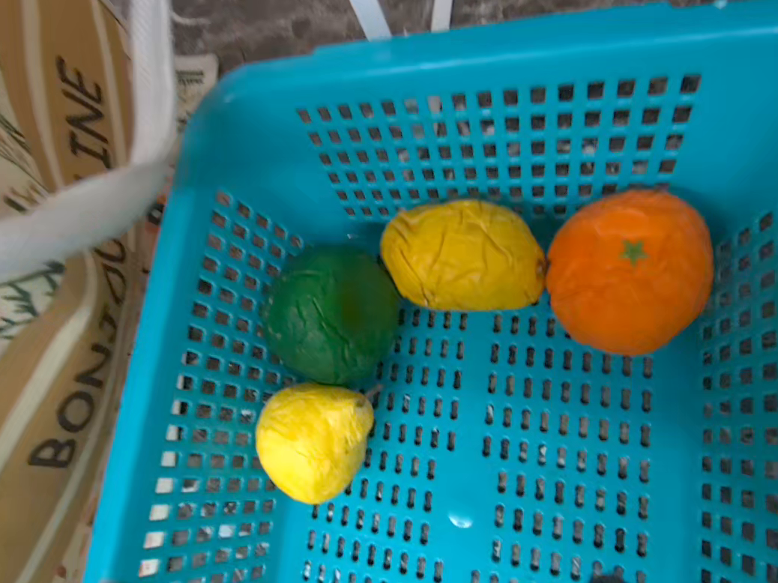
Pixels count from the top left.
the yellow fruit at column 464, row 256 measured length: 76 mm.
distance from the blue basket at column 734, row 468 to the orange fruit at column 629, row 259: 84 mm.
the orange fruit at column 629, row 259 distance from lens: 202 mm.
